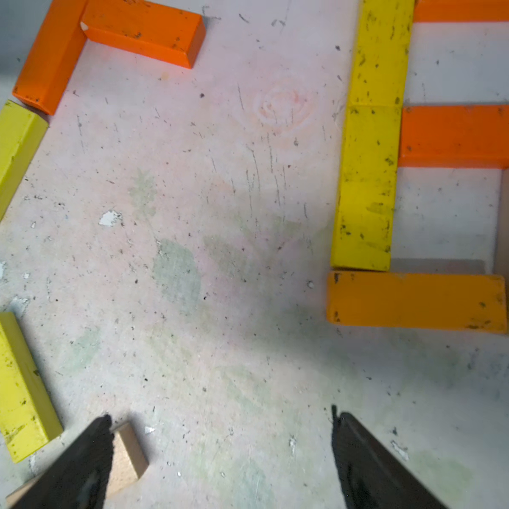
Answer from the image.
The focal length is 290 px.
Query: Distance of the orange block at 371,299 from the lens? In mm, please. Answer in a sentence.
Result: Looking through the camera, the orange block at 371,299 is about 159 mm away.
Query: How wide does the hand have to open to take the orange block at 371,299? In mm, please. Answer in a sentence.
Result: The real width of the orange block at 371,299 is roughly 27 mm.
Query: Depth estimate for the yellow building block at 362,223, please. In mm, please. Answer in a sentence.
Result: The z-distance from the camera to the yellow building block at 362,223 is 164 mm.
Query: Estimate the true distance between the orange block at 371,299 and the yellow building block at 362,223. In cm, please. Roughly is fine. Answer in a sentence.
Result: Between the orange block at 371,299 and the yellow building block at 362,223, the distance is 4 cm.
